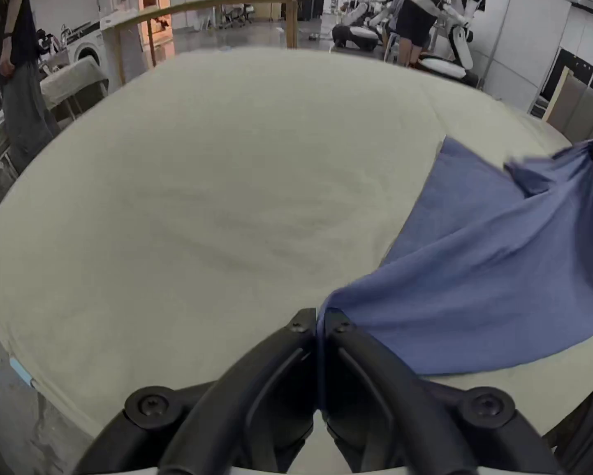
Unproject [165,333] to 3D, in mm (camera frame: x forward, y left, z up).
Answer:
(172, 112, -83)

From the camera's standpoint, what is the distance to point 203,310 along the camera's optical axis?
18.6cm

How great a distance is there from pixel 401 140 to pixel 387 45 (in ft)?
10.134

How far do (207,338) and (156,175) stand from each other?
233mm

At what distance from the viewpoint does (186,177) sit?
281 mm

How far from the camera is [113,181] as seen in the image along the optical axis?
0.279 metres

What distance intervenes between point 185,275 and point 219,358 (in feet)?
0.269

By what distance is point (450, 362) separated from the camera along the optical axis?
148 mm

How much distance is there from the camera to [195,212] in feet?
0.813

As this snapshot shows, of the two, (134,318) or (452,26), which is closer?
(134,318)

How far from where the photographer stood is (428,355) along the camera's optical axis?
15.3cm

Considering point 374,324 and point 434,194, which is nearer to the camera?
point 374,324

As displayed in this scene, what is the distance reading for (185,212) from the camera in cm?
24.8

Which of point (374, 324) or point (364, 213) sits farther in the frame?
point (364, 213)

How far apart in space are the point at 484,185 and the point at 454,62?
264.9cm

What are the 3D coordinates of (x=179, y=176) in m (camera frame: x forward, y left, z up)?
(0.283, 0.159, 0.077)

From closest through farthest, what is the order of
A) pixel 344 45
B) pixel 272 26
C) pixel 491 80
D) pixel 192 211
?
pixel 192 211 < pixel 491 80 < pixel 344 45 < pixel 272 26

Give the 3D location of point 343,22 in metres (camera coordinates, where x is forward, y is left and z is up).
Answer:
(2.392, -0.625, 3.153)

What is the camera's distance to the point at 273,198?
261 millimetres

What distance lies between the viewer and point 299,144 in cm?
32.7

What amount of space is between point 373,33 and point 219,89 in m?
3.459

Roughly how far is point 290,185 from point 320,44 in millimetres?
3891

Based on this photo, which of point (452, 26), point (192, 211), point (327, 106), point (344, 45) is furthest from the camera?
point (344, 45)
